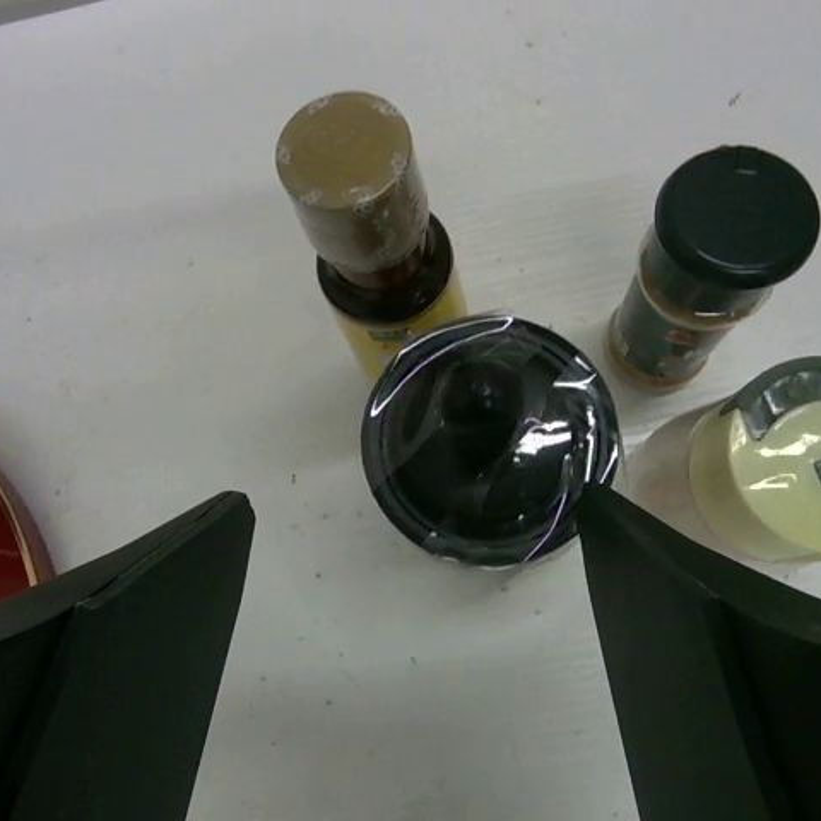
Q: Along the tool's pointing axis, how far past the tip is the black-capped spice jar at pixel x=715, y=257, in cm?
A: 5.8cm
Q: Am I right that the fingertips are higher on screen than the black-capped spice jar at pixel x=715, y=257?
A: nope
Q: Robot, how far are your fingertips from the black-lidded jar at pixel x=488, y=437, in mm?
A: 24mm
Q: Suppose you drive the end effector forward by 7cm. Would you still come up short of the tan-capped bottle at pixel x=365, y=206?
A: nope
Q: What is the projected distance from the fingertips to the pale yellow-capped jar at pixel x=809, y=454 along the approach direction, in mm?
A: 10mm
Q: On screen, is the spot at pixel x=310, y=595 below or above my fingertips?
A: below
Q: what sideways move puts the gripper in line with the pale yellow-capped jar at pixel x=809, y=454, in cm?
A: right by 9.1cm
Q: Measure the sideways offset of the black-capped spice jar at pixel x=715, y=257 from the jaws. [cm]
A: right by 7.6cm
